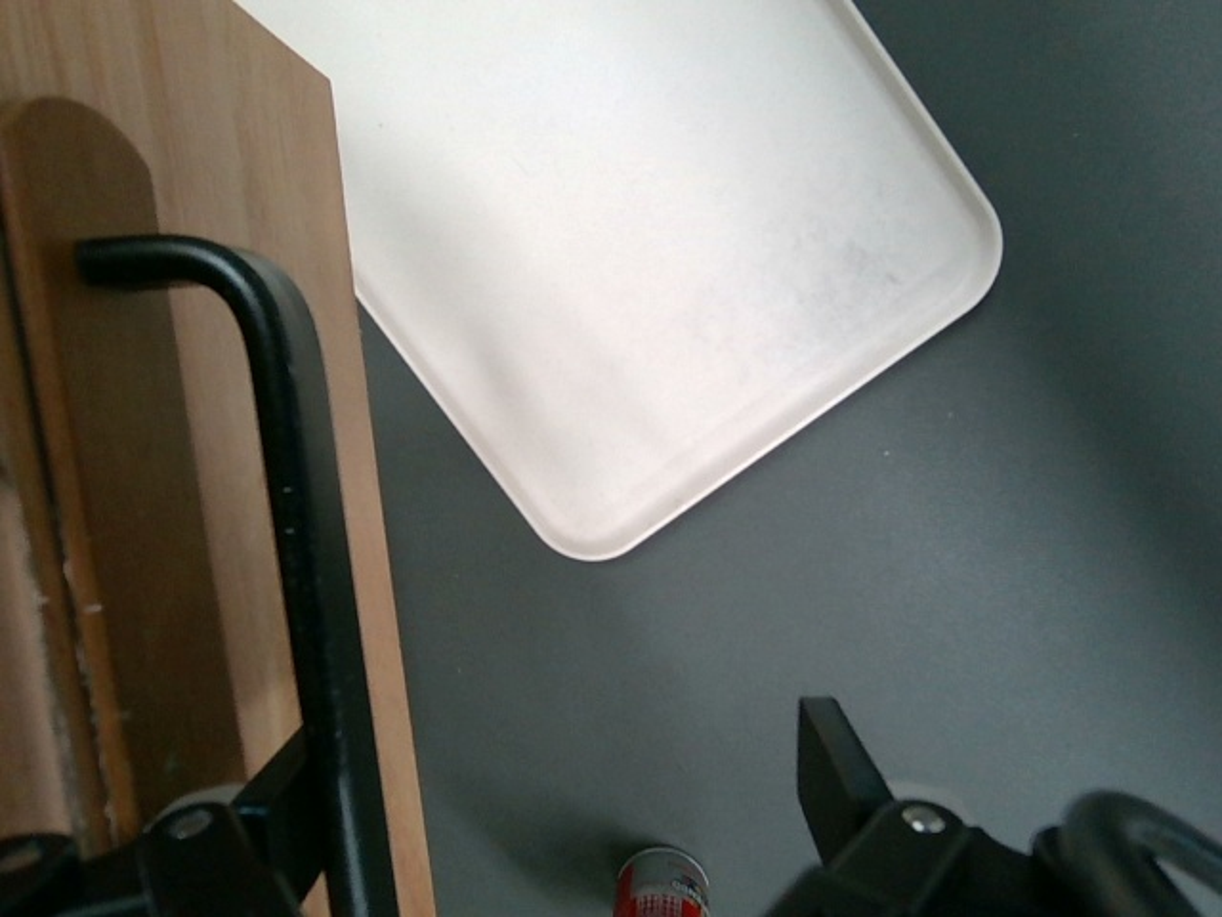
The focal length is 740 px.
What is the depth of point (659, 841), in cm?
41.9
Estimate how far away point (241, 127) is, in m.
0.17
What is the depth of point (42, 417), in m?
0.11
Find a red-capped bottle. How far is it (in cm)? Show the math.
Position in the image: (659, 885)
Opposite edges: (617, 881), (707, 881)
Apparent size = 707 - 617 = 90 px
Real size ≈ 5.0 cm
Depth = focal length · real size / apparent size = 740 · 5.0 / 90 = 41.1 cm
